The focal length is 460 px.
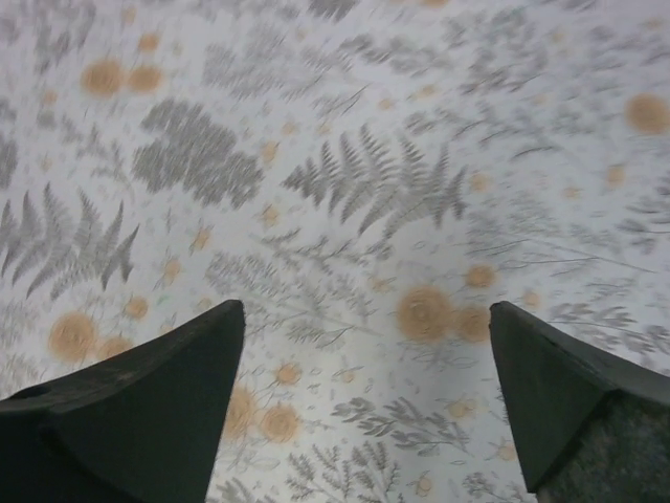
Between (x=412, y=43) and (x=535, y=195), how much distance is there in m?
0.179

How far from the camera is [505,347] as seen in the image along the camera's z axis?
0.131 metres

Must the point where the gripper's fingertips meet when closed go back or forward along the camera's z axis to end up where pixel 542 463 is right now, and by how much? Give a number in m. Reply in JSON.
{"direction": "back", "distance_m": 0.047}

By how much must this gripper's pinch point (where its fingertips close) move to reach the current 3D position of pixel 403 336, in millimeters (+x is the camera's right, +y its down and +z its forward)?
(45, 49, 212)

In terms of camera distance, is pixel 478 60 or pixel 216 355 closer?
pixel 216 355

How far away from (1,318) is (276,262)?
23.7 cm

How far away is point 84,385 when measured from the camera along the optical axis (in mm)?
83

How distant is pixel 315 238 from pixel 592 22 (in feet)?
1.061

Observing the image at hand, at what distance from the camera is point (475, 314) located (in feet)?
1.177

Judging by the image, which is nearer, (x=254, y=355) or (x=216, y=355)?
(x=216, y=355)

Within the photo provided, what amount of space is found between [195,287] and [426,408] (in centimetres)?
21.2

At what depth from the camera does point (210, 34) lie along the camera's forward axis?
43.9 centimetres

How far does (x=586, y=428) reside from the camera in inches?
3.15

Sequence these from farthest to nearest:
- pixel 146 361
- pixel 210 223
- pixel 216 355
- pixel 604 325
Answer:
1. pixel 210 223
2. pixel 604 325
3. pixel 216 355
4. pixel 146 361

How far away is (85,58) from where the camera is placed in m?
0.447

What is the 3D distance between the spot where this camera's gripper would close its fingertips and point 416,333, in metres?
0.224

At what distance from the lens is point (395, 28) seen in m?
0.421

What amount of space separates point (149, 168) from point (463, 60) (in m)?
0.299

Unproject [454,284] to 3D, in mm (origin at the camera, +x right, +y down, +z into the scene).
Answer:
(98, 27, 366)

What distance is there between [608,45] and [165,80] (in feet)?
1.340

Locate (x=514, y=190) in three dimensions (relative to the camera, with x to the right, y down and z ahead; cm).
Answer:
(15.3, -5.2, 37.7)

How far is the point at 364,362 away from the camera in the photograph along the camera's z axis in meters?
0.360

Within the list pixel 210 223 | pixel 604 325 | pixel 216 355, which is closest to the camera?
pixel 216 355

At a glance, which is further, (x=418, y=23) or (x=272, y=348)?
(x=418, y=23)

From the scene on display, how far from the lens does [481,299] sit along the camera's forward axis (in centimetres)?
36.1

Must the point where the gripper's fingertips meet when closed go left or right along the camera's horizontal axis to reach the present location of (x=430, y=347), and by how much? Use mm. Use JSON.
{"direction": "right", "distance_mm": 66}

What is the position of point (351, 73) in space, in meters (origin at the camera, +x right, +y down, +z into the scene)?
(0.015, -0.162, 0.415)
